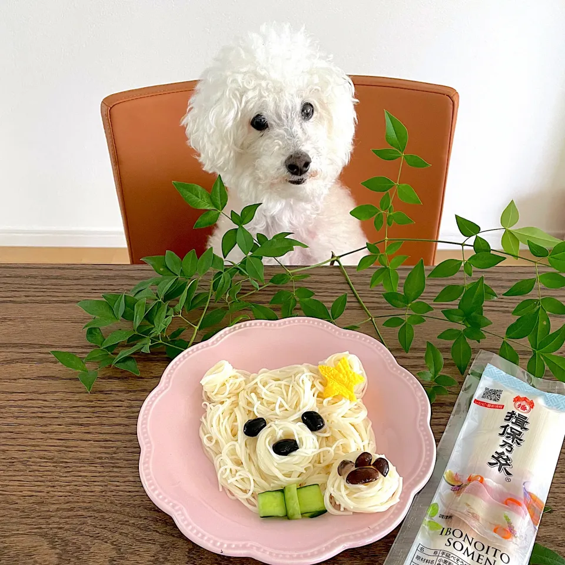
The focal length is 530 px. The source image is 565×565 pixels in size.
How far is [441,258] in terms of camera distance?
2125 mm

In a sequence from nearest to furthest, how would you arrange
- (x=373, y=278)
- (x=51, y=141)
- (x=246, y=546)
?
(x=246, y=546) → (x=373, y=278) → (x=51, y=141)

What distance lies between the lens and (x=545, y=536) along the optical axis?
47 centimetres

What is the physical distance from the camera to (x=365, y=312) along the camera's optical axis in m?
0.71

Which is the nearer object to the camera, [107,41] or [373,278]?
[373,278]

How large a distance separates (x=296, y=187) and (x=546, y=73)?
4.07 feet

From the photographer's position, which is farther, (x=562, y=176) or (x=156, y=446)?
(x=562, y=176)

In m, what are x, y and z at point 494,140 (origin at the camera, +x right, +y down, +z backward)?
(0.77, -0.51, -1.91)

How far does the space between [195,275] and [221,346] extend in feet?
0.61

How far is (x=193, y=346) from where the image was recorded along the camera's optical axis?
606 mm

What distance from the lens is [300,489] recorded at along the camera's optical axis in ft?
1.58

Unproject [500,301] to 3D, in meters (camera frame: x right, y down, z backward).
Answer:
(0.30, 0.03, -0.73)

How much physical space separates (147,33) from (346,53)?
63 cm

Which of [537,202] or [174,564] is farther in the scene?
[537,202]

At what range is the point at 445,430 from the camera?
0.56 metres

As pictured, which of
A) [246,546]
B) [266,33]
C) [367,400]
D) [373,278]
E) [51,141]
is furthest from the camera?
[51,141]

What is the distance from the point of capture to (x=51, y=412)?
1.92ft

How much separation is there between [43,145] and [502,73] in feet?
5.34

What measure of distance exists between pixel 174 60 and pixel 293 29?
40 centimetres

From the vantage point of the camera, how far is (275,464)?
1.61 feet

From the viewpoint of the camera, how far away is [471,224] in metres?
0.58

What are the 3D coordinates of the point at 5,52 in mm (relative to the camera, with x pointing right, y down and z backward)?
(-902, -749, -1716)

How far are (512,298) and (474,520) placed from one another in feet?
1.20
